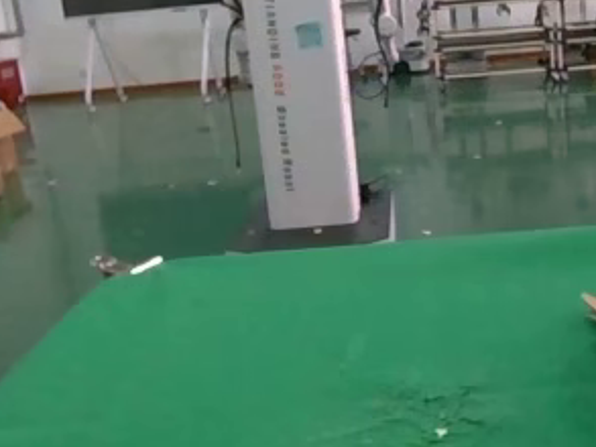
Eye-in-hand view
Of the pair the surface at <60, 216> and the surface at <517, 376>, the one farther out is the surface at <60, 216>.
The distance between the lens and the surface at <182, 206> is 3.9 metres.
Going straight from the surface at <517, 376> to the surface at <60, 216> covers 3.6 metres.
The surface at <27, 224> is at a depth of 3.9 metres.
